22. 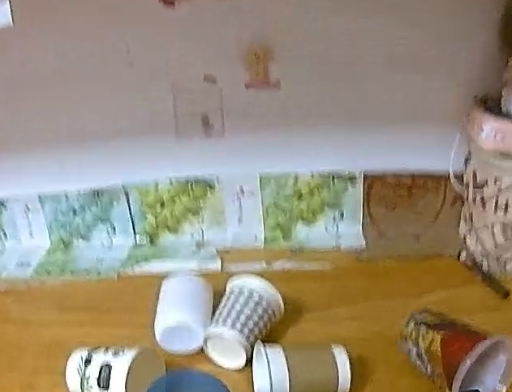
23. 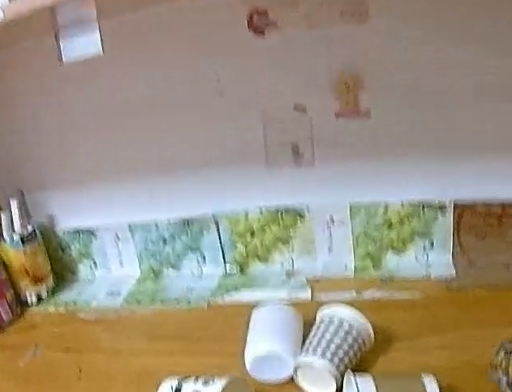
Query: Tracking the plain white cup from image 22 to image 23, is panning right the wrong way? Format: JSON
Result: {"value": "no"}
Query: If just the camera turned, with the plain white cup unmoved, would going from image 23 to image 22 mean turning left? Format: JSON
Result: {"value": "no"}
